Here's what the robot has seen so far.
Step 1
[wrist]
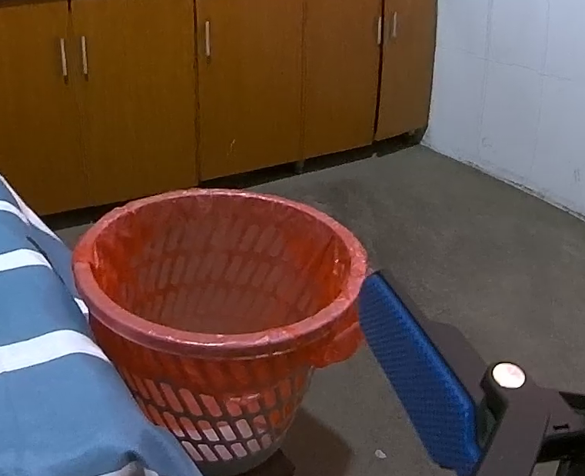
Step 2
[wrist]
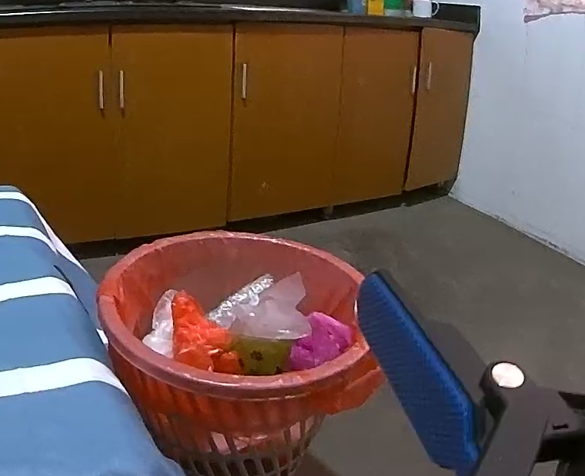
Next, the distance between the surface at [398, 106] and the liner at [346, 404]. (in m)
1.48
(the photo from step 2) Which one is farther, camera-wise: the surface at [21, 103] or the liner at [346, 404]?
surface at [21, 103]
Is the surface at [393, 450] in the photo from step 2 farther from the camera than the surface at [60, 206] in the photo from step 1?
No.
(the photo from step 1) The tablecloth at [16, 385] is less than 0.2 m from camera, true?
No.
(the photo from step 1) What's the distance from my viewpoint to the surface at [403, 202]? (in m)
1.61
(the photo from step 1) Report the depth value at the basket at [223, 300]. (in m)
0.59
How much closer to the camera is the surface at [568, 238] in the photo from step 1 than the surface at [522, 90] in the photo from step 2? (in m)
0.23
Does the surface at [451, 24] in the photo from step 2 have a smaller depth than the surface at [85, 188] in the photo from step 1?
No.
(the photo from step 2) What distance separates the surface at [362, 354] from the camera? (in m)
0.39
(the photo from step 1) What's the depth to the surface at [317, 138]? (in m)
1.71
